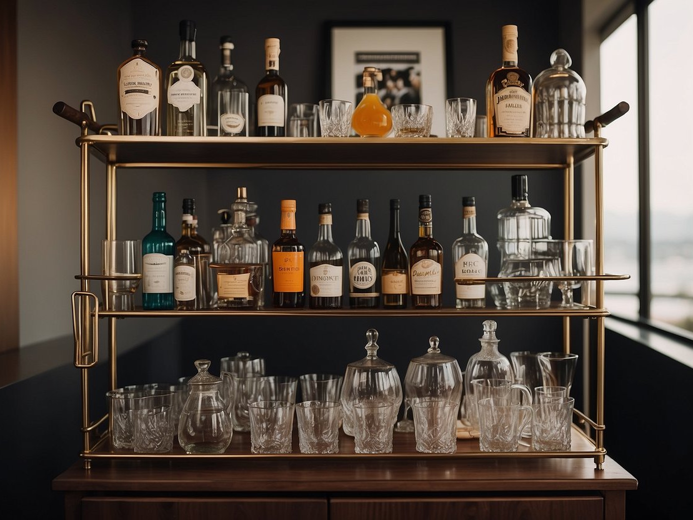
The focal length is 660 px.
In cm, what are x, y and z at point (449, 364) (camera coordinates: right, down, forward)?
(22, 23, 144)

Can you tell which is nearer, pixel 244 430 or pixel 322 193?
pixel 244 430

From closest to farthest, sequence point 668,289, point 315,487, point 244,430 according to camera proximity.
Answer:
1. point 315,487
2. point 244,430
3. point 668,289

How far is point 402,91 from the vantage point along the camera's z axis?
2760mm

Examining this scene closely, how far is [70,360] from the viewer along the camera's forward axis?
186cm

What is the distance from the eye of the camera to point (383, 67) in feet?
9.10

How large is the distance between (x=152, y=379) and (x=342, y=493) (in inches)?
49.9

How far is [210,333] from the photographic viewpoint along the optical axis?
276 centimetres

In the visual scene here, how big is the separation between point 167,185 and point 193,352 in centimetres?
70

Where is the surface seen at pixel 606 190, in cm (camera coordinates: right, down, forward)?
(121, -32, 309)

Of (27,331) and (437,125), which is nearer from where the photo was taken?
(27,331)

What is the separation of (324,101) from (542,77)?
0.49 metres

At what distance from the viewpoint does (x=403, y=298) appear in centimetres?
150

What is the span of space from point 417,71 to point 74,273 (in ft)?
5.16

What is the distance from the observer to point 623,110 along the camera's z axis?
1409 mm

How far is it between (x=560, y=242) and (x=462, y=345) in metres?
1.35

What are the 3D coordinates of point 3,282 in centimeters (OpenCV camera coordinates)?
(-100, 6, 190)

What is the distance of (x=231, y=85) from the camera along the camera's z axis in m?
1.47

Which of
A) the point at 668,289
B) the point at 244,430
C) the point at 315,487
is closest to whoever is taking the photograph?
the point at 315,487

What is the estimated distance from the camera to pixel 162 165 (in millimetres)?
1621

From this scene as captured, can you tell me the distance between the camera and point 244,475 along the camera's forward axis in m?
1.37

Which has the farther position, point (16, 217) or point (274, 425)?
point (16, 217)

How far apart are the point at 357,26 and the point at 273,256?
1.66 metres
